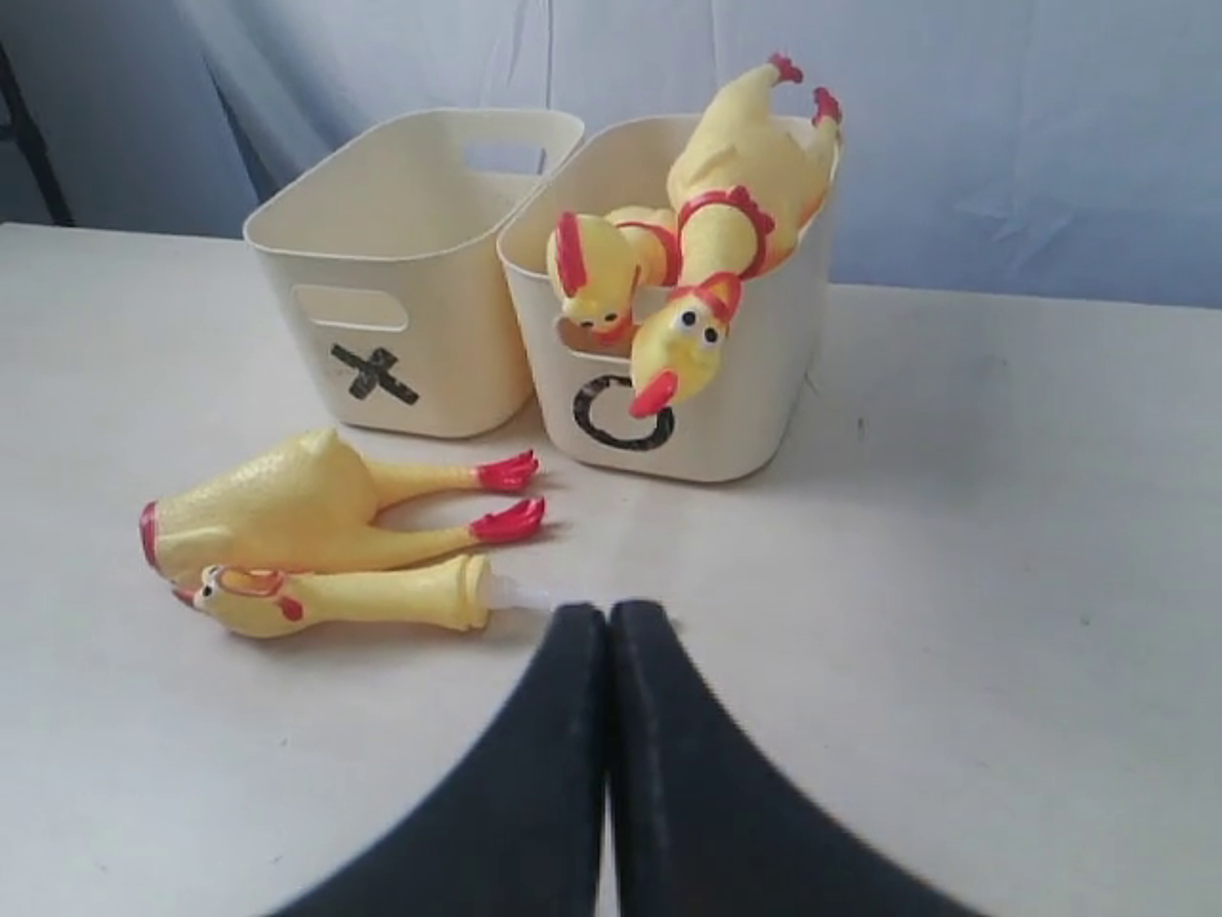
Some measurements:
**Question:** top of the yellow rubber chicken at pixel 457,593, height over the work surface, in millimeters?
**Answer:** 50

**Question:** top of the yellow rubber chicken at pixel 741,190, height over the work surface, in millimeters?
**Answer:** 197

